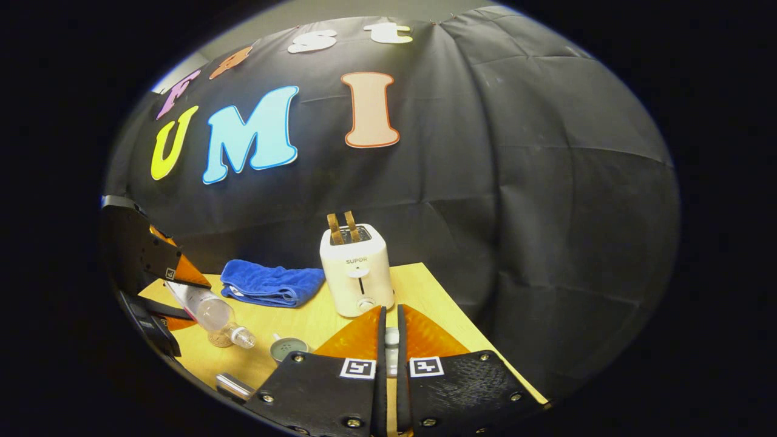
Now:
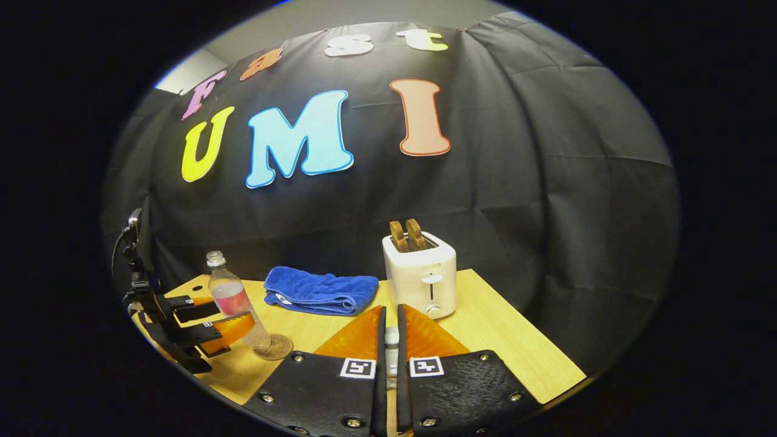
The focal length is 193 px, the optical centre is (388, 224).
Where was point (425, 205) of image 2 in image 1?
[370, 197]
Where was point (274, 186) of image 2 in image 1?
[226, 182]
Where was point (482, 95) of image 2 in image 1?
[439, 86]
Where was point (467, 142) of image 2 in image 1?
[417, 133]
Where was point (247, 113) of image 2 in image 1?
[208, 112]
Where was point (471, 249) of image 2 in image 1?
[420, 243]
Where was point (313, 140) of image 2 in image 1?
[262, 136]
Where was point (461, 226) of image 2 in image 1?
[409, 218]
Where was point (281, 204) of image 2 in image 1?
[233, 198]
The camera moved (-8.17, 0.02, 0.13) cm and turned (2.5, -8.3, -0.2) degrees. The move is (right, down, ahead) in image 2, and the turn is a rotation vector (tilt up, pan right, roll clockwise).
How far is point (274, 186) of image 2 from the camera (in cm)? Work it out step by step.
In image 1: (226, 182)
Lens distortion: too large to triangulate
Depth ≈ 49.3 cm
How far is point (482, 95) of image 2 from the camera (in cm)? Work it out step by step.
In image 1: (439, 86)
Lens distortion: too large to triangulate
Depth ≈ 47.8 cm
